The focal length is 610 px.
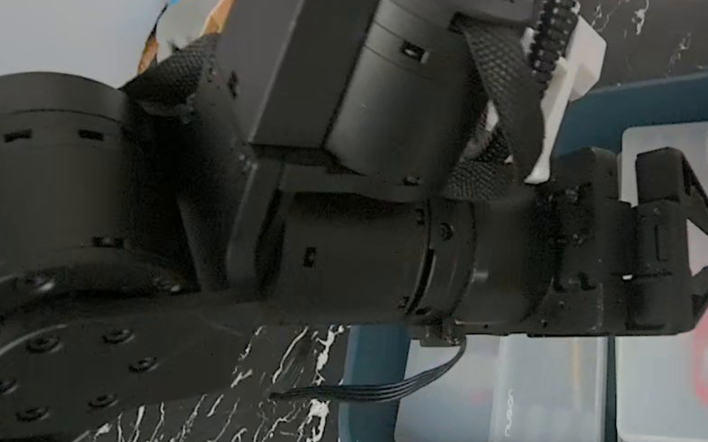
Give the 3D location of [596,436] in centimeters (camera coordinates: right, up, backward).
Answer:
(14.3, -12.1, -34.7)

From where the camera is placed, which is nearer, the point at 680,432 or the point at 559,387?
the point at 680,432

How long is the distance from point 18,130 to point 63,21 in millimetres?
699

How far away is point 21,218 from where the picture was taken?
152 mm

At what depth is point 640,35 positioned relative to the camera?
1.560ft

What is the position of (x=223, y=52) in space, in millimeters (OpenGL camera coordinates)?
(-30, 40, -167)

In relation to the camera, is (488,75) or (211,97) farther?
(211,97)

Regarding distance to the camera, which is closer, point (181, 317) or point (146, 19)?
point (181, 317)

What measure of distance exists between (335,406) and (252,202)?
35.8 centimetres

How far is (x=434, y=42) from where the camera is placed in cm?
14.2

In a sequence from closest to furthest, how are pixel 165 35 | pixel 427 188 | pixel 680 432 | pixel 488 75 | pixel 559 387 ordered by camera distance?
pixel 488 75 < pixel 427 188 < pixel 680 432 < pixel 559 387 < pixel 165 35

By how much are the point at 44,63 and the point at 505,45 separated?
756 millimetres

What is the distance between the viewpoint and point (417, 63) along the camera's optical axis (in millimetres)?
145

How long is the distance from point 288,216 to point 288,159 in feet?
0.060

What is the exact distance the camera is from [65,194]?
155 mm

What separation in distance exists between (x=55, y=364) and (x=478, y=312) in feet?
0.377

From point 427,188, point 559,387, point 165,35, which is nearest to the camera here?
point 427,188

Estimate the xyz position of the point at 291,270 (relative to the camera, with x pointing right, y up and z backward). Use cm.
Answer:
(-1.4, -1.2, -17.2)

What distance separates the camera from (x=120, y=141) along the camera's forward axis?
0.170 m

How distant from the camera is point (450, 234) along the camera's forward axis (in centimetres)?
19.4

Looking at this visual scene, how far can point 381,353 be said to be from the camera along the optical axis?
42.6 centimetres

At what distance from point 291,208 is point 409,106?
0.133 ft

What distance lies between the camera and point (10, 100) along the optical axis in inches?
6.81
